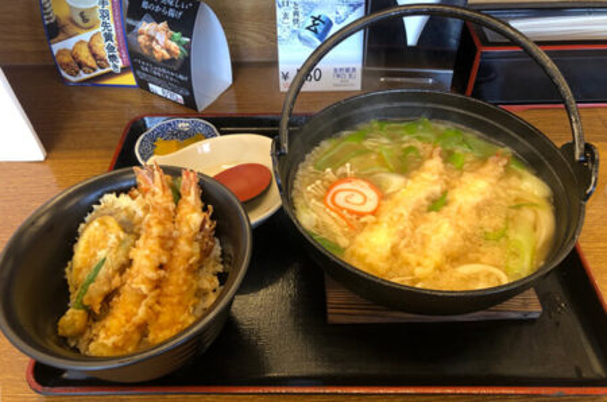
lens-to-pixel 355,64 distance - 57 cm
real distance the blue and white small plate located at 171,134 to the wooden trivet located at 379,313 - 25 cm
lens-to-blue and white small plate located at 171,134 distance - 52 cm
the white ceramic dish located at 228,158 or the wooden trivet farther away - The white ceramic dish
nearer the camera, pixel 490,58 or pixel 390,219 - Pixel 390,219
